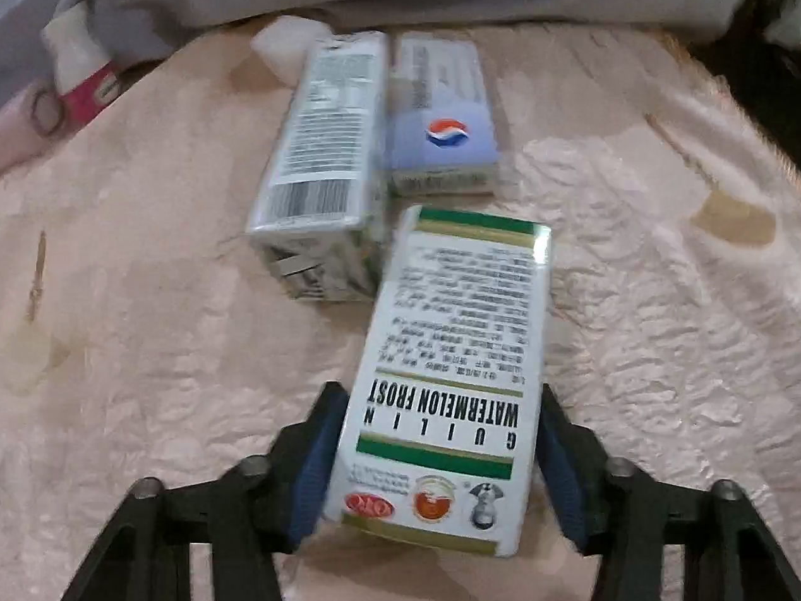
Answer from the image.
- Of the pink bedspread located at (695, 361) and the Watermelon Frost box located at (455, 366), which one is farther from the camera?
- Comparing the Watermelon Frost box located at (455, 366) with the pink bedspread located at (695, 361), the object at greater depth is the pink bedspread.
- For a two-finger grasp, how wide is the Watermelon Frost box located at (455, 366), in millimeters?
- For the Watermelon Frost box located at (455, 366), the width is 48 mm.
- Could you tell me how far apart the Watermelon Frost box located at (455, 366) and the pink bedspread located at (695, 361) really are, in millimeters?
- From the Watermelon Frost box located at (455, 366) to the pink bedspread located at (695, 361) it is 99 mm.
